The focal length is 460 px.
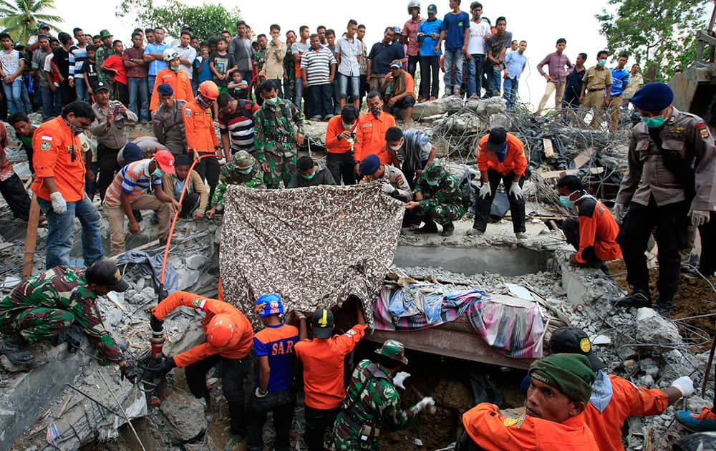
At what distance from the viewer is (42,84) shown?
9.34 metres

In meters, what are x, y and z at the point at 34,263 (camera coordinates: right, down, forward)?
(-3.98, 0.46, 5.63)

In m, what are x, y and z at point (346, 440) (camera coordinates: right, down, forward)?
(-0.11, 1.93, 4.11)

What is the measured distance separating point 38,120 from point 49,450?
9.09m

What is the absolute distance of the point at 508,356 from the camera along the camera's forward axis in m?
4.51

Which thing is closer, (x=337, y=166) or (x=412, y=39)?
(x=337, y=166)

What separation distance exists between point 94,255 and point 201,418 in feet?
7.48

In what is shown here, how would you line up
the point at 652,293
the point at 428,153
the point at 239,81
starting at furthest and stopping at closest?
1. the point at 239,81
2. the point at 428,153
3. the point at 652,293

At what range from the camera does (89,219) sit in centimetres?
523

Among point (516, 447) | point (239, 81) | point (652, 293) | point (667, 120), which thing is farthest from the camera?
point (239, 81)

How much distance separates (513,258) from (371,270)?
2333 mm

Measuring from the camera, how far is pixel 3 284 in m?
4.80

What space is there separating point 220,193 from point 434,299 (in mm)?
3213

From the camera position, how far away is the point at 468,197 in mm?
6836

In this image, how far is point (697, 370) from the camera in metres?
3.49

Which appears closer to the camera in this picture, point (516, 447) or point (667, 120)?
point (516, 447)

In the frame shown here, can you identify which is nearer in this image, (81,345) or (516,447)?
(516,447)

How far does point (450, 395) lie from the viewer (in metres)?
5.09

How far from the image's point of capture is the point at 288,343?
4.44 m

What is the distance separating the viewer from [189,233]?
255 inches

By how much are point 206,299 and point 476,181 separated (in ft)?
17.2

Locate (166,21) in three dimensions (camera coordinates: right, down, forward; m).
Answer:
(-7.74, -8.23, 18.55)

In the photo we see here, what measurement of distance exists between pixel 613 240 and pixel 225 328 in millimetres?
4040
